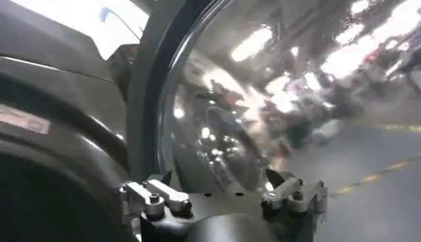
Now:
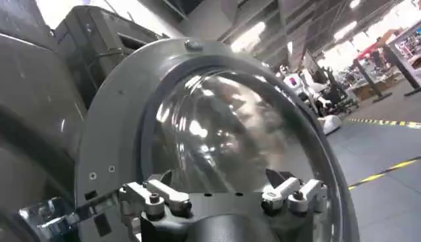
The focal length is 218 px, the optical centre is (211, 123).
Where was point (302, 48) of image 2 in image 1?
[306, 54]
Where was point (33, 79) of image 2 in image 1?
[109, 104]
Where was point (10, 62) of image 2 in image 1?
[98, 95]
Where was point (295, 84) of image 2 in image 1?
[299, 90]
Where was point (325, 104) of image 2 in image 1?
[331, 109]
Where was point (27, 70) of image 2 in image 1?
[106, 99]
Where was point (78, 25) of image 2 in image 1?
[122, 59]
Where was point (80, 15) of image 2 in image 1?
[124, 51]
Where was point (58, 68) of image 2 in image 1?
[119, 95]
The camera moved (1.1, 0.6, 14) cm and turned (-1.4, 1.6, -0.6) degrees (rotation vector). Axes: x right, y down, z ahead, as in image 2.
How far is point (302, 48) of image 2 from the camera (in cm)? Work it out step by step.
Match in image 1: (306, 54)
Lens distortion: small
Without the rotation = (306, 54) rotated by (1.4, -1.6, 0.6) degrees = (300, 50)
Shift in x = 300 - 302 = -2 px, too small to triangulate
Depth by eye ≈ 654.6 cm
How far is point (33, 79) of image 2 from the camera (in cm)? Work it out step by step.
Match in image 1: (109, 104)
Lens distortion: small
Without the rotation = (109, 104) rotated by (1.4, -1.6, 0.6) degrees = (101, 97)
Shift in x = 101 - 33 = 68 px
Pixels from centre = 101 - 211 = -110 px
Depth = (focal length · move right - pixels from centre · move ahead) / shift = (218 · 1.1 - (-110) · 14) / 68 = (239.8 - (-1540)) / 68 = 1779.8 / 68 = 26.2 cm
